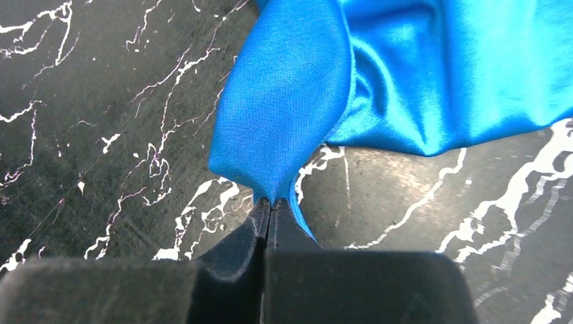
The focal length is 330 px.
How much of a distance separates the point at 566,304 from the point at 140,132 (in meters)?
0.27

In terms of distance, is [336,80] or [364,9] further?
[364,9]

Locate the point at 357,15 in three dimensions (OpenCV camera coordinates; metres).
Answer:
(0.040, -0.082, 0.183)

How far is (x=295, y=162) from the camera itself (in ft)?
0.51

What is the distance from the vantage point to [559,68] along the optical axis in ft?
0.56

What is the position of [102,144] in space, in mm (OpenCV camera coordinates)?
(-118, -11, 208)

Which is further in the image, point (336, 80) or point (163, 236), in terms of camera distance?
point (163, 236)

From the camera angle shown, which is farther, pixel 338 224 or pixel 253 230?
pixel 338 224

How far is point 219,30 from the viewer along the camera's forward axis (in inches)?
7.83

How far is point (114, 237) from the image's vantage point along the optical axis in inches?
8.17

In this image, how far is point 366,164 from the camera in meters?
0.19

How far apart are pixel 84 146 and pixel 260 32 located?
0.14m

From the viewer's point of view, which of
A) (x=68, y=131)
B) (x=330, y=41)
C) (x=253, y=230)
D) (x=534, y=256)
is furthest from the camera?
(x=68, y=131)

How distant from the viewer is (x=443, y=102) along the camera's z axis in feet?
0.58

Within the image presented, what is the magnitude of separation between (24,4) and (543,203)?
13.50 inches

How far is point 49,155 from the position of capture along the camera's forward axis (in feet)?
0.70

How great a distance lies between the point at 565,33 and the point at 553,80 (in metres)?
0.03

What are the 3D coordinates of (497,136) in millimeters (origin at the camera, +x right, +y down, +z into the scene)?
(115, -14, 176)

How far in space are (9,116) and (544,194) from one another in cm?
33.5

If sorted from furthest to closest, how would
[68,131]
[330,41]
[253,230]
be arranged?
1. [68,131]
2. [330,41]
3. [253,230]

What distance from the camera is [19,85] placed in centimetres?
21.4

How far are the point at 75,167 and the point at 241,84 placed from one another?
135 millimetres

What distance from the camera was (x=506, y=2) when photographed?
0.552ft
